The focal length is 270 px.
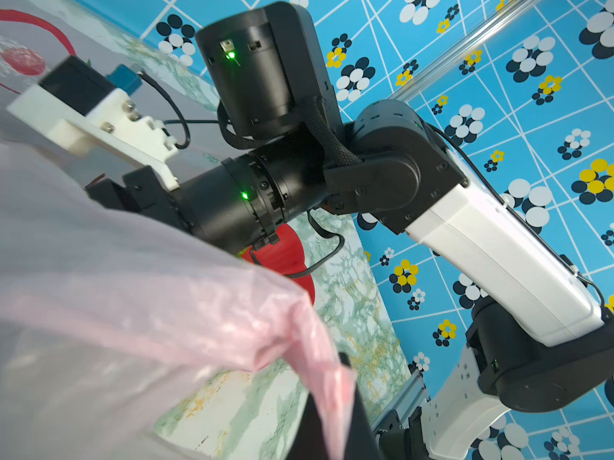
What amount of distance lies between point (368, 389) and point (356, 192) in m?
0.527

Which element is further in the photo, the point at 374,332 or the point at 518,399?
the point at 374,332

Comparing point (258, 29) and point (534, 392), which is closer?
point (258, 29)

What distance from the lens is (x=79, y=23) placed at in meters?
0.411

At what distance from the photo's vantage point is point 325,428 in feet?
0.225

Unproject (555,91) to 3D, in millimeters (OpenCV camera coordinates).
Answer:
(621, -323, 596)

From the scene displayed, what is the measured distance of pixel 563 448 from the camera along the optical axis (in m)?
0.563

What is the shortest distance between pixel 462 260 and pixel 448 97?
0.745m

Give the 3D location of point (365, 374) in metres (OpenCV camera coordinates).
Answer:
(0.128, 0.284, 0.575)

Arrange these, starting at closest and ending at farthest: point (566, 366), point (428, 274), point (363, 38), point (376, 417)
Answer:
point (566, 366) < point (376, 417) < point (363, 38) < point (428, 274)

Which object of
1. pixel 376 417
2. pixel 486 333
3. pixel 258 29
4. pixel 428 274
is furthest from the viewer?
pixel 428 274

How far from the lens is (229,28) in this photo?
0.141 metres

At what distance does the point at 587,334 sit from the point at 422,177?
20.3 centimetres

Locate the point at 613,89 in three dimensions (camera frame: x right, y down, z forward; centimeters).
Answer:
(70.0, -29.8, 52.9)

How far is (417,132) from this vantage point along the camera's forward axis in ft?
0.487

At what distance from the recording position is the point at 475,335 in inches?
11.89

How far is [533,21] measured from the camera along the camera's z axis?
0.628 meters

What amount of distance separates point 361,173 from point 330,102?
0.160 ft

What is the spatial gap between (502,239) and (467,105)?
713 mm

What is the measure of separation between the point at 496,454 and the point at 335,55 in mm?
1002

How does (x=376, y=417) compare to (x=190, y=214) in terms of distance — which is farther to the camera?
(x=376, y=417)

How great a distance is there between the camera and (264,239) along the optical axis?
0.190 m

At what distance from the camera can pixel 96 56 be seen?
41.0 centimetres
